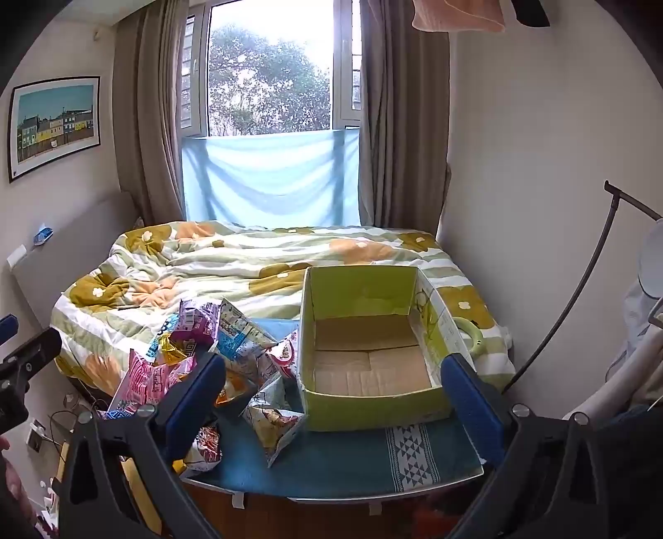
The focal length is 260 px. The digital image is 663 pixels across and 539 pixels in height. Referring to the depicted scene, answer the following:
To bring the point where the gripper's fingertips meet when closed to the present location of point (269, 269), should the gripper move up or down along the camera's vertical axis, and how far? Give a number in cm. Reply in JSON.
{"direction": "up", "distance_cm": 9.5}

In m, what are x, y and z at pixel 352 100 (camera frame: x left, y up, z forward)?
(-0.122, 1.148, 1.296)

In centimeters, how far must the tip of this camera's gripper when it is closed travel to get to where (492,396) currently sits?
8.1

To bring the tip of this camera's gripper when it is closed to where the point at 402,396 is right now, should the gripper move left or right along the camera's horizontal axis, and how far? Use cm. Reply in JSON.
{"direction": "right", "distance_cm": 8.4}

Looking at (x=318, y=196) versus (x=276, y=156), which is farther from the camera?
(x=318, y=196)

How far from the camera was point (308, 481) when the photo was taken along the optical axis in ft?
0.912

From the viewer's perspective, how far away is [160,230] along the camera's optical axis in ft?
3.884

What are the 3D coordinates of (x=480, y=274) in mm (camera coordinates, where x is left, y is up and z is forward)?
(-715, 44, 1080)

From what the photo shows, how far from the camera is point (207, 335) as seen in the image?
465 mm

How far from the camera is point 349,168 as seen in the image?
1.534 metres

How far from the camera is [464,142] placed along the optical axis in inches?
42.72

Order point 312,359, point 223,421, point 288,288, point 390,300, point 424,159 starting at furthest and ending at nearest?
point 424,159 > point 288,288 > point 390,300 > point 312,359 > point 223,421

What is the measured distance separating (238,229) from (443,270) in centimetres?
116.1

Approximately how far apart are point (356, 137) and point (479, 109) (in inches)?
31.30

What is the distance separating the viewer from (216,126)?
1311 millimetres

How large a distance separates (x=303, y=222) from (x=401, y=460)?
5.169 ft

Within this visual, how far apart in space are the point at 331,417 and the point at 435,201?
1.477 meters

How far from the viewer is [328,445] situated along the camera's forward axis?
0.331 m

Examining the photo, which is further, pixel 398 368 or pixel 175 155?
pixel 175 155

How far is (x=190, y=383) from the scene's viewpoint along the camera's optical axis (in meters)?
0.084

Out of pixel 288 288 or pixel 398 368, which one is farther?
pixel 288 288

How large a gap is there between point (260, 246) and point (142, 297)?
63.4 cm

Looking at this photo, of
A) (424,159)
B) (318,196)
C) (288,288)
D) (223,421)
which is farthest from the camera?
(318,196)

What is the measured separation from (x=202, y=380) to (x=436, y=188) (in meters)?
1.610

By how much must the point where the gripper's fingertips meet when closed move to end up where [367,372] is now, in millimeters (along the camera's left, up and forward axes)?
(-62, -130, 319)

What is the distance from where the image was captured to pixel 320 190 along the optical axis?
1.600 m

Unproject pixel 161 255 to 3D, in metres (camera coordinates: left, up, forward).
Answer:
(0.915, 0.150, 1.123)
